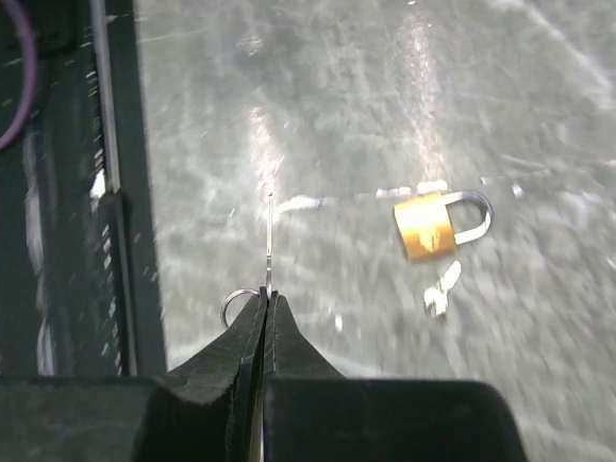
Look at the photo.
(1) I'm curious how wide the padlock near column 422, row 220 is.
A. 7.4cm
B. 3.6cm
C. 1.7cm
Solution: B
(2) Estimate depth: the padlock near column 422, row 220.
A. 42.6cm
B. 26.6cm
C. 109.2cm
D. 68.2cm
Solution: B
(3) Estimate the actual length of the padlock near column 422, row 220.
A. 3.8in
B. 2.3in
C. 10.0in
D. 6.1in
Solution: B
